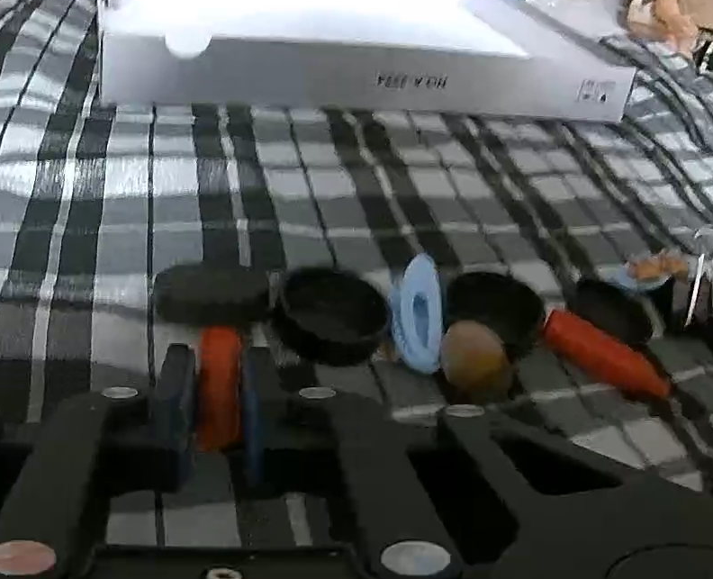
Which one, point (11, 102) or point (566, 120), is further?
point (566, 120)

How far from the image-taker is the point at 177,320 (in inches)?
7.24

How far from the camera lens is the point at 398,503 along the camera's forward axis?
74mm

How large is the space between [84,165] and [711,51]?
0.608 m

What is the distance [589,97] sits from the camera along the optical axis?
14.11 inches

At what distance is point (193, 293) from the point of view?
0.611 feet

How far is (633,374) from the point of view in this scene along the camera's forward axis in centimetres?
19.5

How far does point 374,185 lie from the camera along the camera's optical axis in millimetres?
265

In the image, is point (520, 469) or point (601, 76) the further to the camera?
point (601, 76)

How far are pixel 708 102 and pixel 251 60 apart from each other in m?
0.373

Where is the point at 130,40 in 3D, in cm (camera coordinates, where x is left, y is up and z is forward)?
(9.5, 10.6, 26.1)

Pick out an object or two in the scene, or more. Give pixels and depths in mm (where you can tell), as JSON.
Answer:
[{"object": "small black toy pan", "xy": [212, 294], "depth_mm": 187}, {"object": "brown ball", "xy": [475, 357], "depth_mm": 185}, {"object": "blue ring", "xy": [419, 314]}, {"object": "black cap", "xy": [333, 314], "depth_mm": 198}]

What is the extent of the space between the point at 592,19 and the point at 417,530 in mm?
654

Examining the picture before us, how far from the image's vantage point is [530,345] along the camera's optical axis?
202 mm

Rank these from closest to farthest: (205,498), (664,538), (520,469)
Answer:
(664,538)
(520,469)
(205,498)

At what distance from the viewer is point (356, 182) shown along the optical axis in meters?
0.265

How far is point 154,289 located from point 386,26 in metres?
0.317

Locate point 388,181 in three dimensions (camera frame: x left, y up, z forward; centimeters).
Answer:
(-1.3, 4.3, 26.9)
